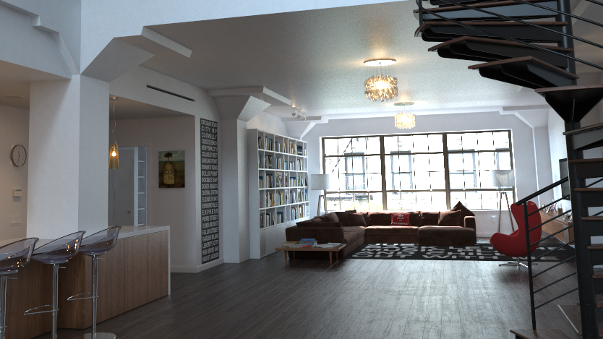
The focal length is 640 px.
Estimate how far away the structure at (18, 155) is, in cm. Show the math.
Endpoints: (18, 144), (18, 166)
Real span ~ 31.4 cm
Span in pixels = 166 - 144 = 22 px
Depth = focal length * real span / span in pixels = 640 * 31.4 / 22 = 913.5 cm
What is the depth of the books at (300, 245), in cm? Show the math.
Endpoints: (288, 246), (311, 246)
Real span ~ 40.1 cm
Span in pixels = 311 - 288 = 23 px
Depth = focal length * real span / span in pixels = 640 * 40.1 / 23 = 1115.8 cm
